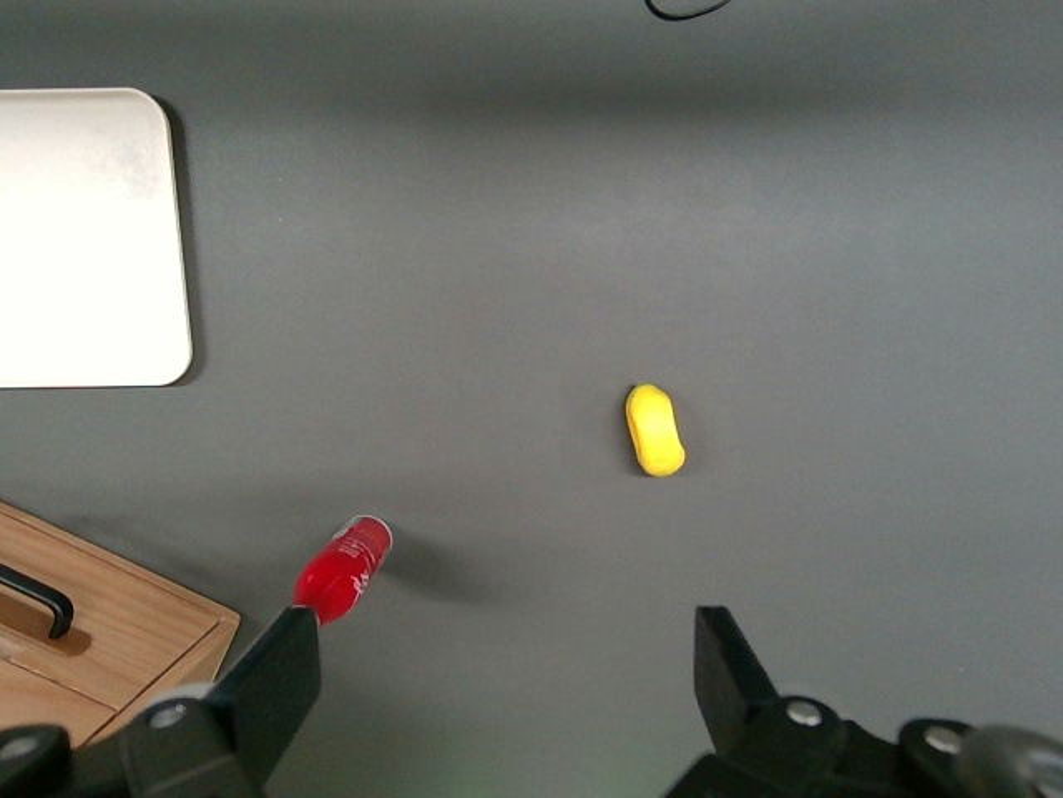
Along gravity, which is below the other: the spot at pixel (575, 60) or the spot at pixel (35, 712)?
the spot at pixel (575, 60)
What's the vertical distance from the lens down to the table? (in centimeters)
approx. 60.9 cm
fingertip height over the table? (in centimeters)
approx. 46.5 cm
